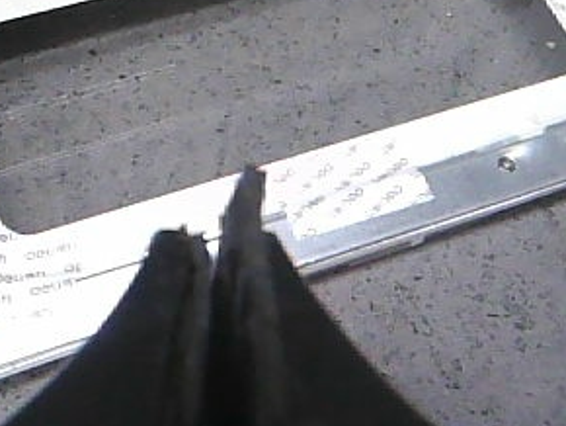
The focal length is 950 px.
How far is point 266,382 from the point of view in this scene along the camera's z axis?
0.087 m

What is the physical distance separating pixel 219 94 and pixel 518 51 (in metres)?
0.128

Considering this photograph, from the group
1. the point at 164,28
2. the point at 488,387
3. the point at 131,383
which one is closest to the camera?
the point at 131,383

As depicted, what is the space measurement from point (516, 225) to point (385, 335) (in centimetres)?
6.8

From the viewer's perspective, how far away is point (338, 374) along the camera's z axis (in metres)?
0.088

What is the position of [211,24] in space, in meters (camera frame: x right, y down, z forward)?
(-0.030, -0.079, 0.398)

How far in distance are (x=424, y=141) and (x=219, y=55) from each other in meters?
0.100

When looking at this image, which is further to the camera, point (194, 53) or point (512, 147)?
point (194, 53)

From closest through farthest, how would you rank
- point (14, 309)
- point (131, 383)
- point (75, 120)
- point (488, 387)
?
point (131, 383) → point (14, 309) → point (488, 387) → point (75, 120)

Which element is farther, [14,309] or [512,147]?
[512,147]

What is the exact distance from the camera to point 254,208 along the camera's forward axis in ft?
0.428

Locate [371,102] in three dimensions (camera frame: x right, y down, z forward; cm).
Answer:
(3.6, -4.4, 38.6)

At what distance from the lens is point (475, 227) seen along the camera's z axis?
363 mm

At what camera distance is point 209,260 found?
130 mm

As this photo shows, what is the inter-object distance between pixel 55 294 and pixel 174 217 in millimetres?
45

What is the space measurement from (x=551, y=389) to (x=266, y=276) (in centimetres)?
25.1

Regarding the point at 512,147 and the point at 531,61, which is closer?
the point at 512,147

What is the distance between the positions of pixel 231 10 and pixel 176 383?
330mm

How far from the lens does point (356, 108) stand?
15.10 inches

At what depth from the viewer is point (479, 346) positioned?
1.122ft

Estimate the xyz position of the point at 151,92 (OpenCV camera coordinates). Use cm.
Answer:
(-5.3, -4.8, 38.0)

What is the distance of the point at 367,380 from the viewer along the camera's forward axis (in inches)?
3.46

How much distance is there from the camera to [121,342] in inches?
3.65
